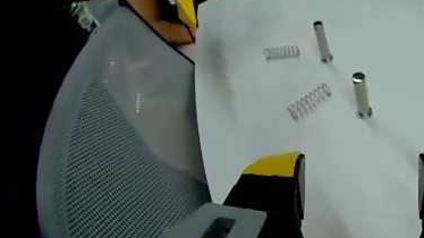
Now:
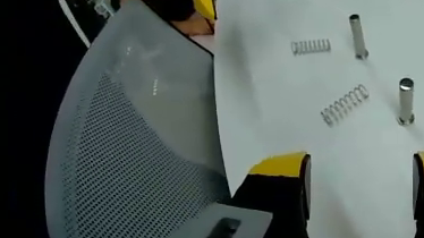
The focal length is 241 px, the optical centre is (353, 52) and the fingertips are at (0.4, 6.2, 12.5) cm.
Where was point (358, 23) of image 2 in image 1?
[322, 29]
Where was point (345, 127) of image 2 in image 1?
[310, 121]
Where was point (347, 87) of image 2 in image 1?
[312, 86]
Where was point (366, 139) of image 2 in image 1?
[329, 132]
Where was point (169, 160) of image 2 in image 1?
[154, 165]
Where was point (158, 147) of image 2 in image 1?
[143, 153]
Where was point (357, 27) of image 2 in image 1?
[321, 33]
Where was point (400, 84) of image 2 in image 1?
[353, 77]
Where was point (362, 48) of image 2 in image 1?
[326, 52]
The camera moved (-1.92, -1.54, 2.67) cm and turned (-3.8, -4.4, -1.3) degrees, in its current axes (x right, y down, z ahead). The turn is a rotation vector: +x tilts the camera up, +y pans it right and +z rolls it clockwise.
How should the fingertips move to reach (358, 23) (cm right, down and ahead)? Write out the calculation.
Match in image 1: (322, 29)
Lens distortion: small
Corrected for the turn = (322, 29) rotated by (3.8, 4.4, 1.3) degrees = (341, 12)
Shift in x = 341 − 358 = -17 px
Pixels from centre = 341 − 353 = -12 px
Depth = (focal length × move right − pixels from centre × move ahead) / shift = (241 × (-1.92) − (-12) × 2.67) / (-17) = (-462.72 − (-32.04)) / (-17) = -430.68 / (-17) = 25.3 cm
Right of the camera = (x − centre x) × depth / focal length = (358 − 353) × 25.3 / 241 = 0.5 cm
Down from the camera = (y − centre y) × depth / focal length = (23 − 52) × 25.3 / 241 = -3.0 cm
From the fingertips = (right, down, depth) − fingertips = (0.5, -3.0, 25.3) − (0.4, 6.2, 12.5) = (0.1, -9.2, 12.8) cm
Is that point where the fingertips would close? no
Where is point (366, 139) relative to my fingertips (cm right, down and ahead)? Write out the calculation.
Match in image 1: (329, 132)
Lens distortion: small
Corrected for the turn = (329, 132) rotated by (3.8, 4.4, 1.3) degrees = (346, 114)
Shift in y = 114 − 139 = -25 px
Pixels from centre = 114 − 52 = 62 px
Depth = (focal length × move down − pixels from centre × move ahead) / shift = (241 × (-1.54) − 62 × 2.67) / (-25) = (-371.14 − 165.54) / (-25) = -536.68 / (-25) = 21.5 cm
Right of the camera ≈ 1.2 cm
Down from the camera ≈ 8.2 cm
From the fingertips = (right, down, depth) − fingertips = (1.2, 8.2, 21.5) − (0.4, 6.2, 12.5) = (0.8, 2.0, 9.0) cm
Is that point where the fingertips would close? no
